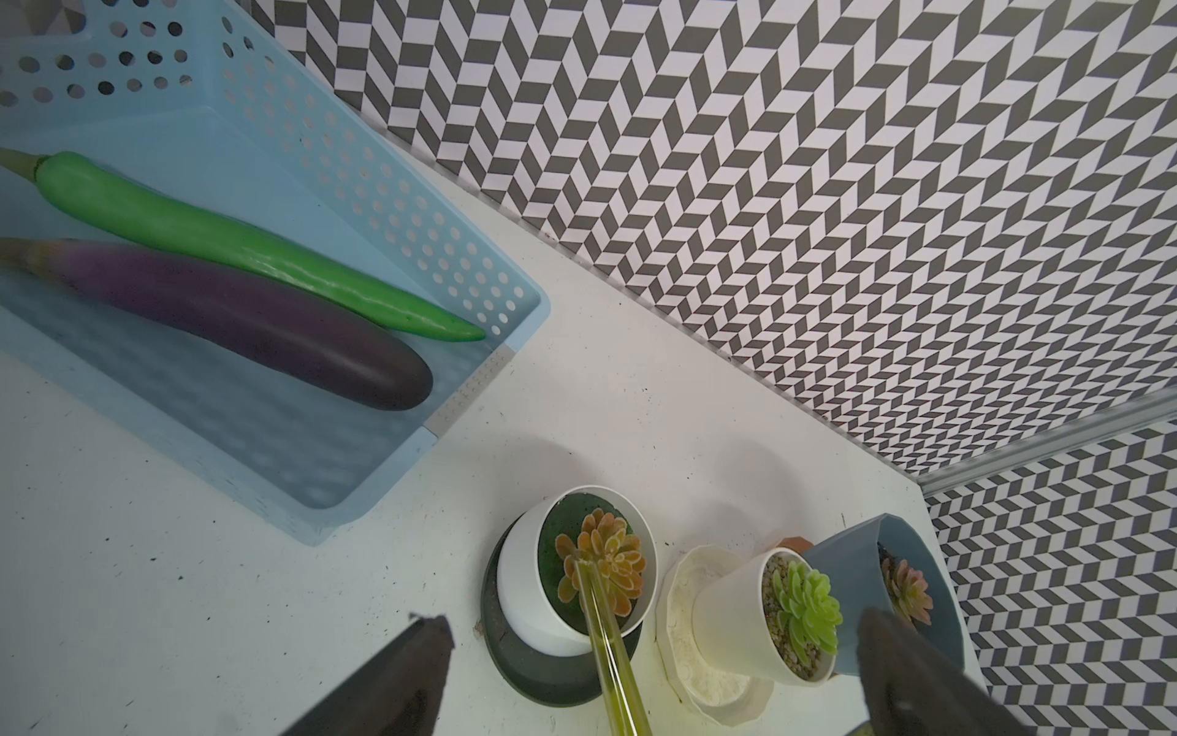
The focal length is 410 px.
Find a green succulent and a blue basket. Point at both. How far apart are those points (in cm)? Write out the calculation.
Green succulent: at (807, 617), depth ≈ 31.7 cm
Blue basket: at (173, 93), depth ≈ 30.8 cm
Difference across the image ≈ 60.3 cm
Depth difference = 31.7 - 30.8 = 0.9 cm
Total distance = sqrt(difference across the image^2 + depth difference^2) = sqrt(60.3^2 + 0.9^2) = 60.3 cm
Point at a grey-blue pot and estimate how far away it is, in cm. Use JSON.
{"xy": [843, 555], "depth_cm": 40.0}
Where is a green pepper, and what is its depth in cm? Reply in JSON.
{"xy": [161, 233], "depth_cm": 24.8}
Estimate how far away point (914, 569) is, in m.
0.43
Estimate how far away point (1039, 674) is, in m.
0.69
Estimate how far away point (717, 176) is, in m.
0.45
